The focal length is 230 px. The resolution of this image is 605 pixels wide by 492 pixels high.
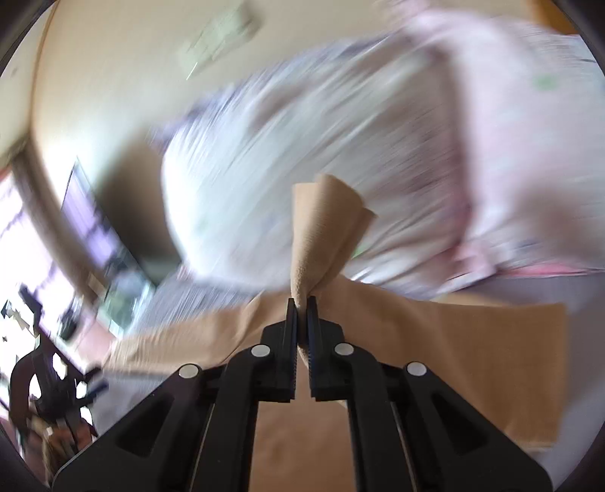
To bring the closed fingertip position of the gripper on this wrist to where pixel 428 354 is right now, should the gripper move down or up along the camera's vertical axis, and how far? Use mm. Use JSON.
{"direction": "down", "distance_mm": 37}

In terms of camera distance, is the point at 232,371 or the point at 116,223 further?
the point at 116,223

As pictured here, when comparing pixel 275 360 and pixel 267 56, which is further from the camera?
pixel 267 56

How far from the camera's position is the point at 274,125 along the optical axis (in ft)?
0.78

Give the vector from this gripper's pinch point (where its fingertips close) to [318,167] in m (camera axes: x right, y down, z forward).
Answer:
(0.014, -0.120, 0.108)

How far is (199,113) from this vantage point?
289 millimetres

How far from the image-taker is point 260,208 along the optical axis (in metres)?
0.29

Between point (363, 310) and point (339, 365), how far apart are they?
0.326ft

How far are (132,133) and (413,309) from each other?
2.179ft

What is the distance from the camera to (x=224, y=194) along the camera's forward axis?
1.010 ft

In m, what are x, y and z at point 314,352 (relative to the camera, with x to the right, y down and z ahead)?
(0.003, 0.038, 0.076)

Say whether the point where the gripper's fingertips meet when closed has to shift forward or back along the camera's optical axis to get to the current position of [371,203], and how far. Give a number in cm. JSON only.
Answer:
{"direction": "forward", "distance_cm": 10.8}

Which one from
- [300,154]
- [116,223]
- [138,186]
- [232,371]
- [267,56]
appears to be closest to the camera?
[232,371]

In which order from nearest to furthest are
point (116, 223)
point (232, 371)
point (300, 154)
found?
point (232, 371)
point (300, 154)
point (116, 223)

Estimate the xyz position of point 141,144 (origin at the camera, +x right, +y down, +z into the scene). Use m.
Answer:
(-0.409, -0.257, 0.441)

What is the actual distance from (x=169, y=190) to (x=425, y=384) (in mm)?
423

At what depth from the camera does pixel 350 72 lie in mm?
191

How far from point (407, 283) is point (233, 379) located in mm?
254

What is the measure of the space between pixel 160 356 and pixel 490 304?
0.51m

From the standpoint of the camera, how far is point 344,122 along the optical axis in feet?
0.69

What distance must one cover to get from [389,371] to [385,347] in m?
0.09

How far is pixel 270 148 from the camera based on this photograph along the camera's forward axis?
0.25 meters

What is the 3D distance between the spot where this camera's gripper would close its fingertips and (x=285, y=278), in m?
0.21

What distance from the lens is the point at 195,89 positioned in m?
0.34

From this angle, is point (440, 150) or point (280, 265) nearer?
point (440, 150)

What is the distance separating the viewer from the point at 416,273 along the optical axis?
255mm

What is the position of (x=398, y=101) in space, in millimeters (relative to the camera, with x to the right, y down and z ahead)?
(92, -141, 184)
